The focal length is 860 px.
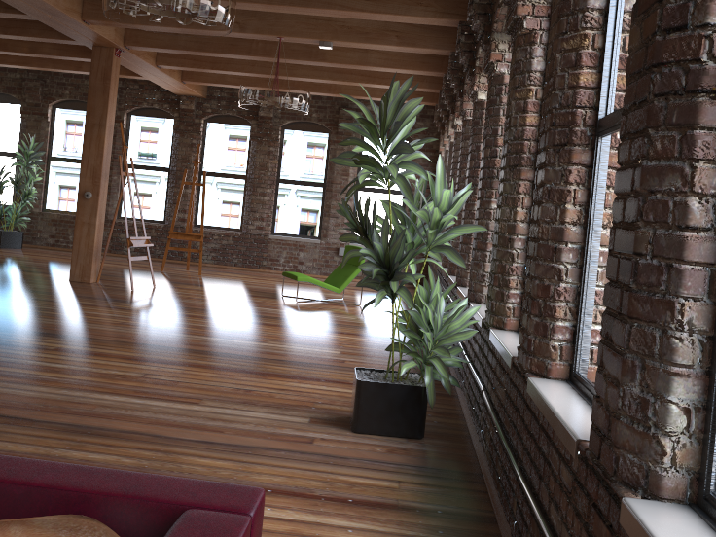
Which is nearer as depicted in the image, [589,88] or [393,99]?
[589,88]

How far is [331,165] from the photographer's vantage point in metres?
15.8

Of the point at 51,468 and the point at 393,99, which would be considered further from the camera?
the point at 393,99

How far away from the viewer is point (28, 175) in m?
16.0

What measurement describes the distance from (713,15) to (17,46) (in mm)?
12381

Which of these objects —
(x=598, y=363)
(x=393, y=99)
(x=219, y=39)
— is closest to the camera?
(x=598, y=363)

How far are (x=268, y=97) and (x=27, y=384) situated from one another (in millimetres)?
4655

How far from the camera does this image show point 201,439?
460cm

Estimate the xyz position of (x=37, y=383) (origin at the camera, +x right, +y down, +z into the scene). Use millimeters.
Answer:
(-2011, 721, 5422)

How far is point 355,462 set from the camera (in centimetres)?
447

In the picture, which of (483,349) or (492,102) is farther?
(492,102)

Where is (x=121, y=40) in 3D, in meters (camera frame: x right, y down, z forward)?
(-3.05, -2.93, 10.85)

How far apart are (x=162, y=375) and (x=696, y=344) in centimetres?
462

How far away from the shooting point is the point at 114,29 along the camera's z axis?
10.6 metres

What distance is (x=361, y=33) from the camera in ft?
30.6

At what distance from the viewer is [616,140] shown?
3.10 m

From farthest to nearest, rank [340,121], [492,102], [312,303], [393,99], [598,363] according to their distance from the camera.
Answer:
1. [340,121]
2. [312,303]
3. [492,102]
4. [393,99]
5. [598,363]

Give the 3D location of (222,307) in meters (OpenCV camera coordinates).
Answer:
(-1.59, 0.46, 10.08)

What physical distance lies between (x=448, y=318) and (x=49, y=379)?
261 centimetres

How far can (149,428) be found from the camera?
4689 millimetres

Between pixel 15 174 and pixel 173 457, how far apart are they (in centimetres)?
1351

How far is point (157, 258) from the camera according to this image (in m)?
16.0

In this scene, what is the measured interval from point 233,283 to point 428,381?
851 cm
